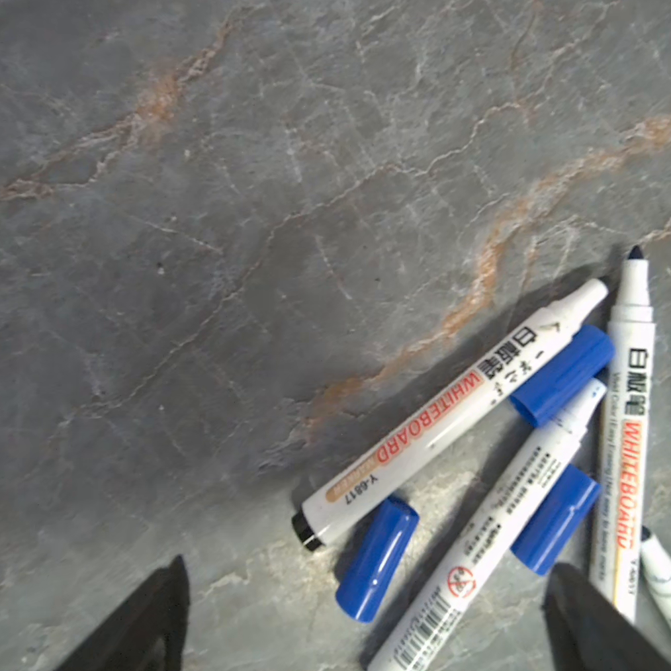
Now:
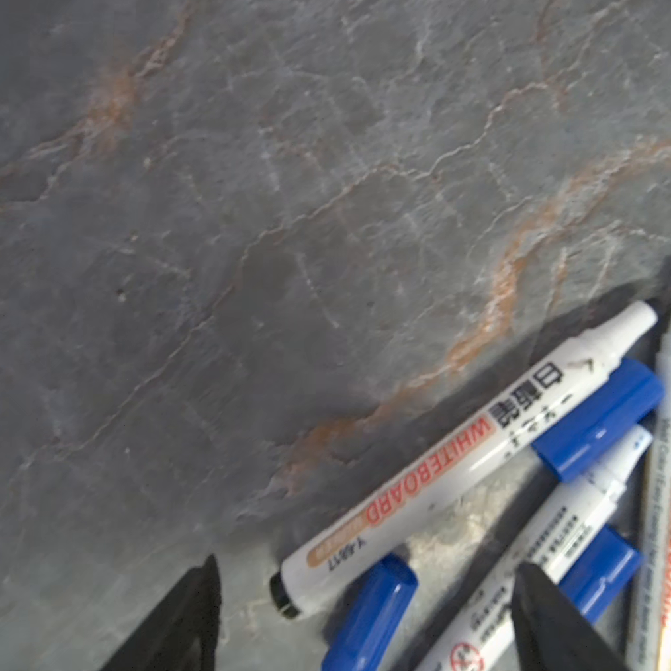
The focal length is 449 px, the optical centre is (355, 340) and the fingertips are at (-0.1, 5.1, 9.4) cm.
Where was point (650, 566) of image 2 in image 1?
[607, 495]
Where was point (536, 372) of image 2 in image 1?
[515, 335]
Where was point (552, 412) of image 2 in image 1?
[528, 366]
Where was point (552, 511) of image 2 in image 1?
[529, 451]
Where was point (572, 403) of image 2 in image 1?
[544, 359]
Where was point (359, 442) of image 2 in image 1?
[367, 399]
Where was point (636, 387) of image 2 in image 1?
[592, 346]
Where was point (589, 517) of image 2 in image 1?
[559, 453]
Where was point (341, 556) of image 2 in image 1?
[357, 491]
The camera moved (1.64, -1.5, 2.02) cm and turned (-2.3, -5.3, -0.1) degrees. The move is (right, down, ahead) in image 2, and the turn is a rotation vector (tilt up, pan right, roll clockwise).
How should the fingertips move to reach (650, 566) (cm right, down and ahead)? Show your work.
In image 1: (607, 495)
Lens distortion: small
With the camera's turn undone = (607, 495) rotated by (2.3, 5.3, 0.1) degrees = (661, 484)
Disparity in y = 484 - 566 = -82 px
Pixels from centre = 484 - 340 = 144 px
Depth = (focal length * move down - pixels from centre * move ahead) / disparity = (449 * (-1.5) - 144 * 2.02) / (-82) = (-673.5 - 290.88) / (-82) = -964.38 / (-82) = 11.8 cm
Right of the camera: about 7.8 cm
Down from the camera: about 5.6 cm
From the fingertips = (right, down, depth) - fingertips = (7.8, 5.6, 11.8) - (-0.1, 5.1, 9.4) = (7.9, 0.5, 2.4) cm
Would closing now pinch that exact spot? no
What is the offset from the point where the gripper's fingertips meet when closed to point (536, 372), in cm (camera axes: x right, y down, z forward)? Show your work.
In image 1: (515, 335)
Lens distortion: small
With the camera's turn undone = (515, 335) rotated by (2.3, 5.3, 0.1) degrees = (564, 317)
Disparity in y = 317 - 372 = -55 px
Pixels from centre = 317 - 340 = -23 px
Depth = (focal length * move down - pixels from centre * move ahead) / disparity = (449 * (-1.5) - (-23) * 2.02) / (-55) = (-673.5 - (-46.46)) / (-55) = -627.04 / (-55) = 11.4 cm
Right of the camera = (x - centre x) * depth / focal length = (536 - 355) * 11.4 / 449 = 4.6 cm
Down from the camera = (y - centre y) * depth / focal length = (372 - 340) * 11.4 / 449 = 0.8 cm
From the fingertips = (right, down, depth) - fingertips = (4.6, 0.8, 11.4) - (-0.1, 5.1, 9.4) = (4.7, -4.3, 2.0) cm
Would closing now pinch that exact spot? no
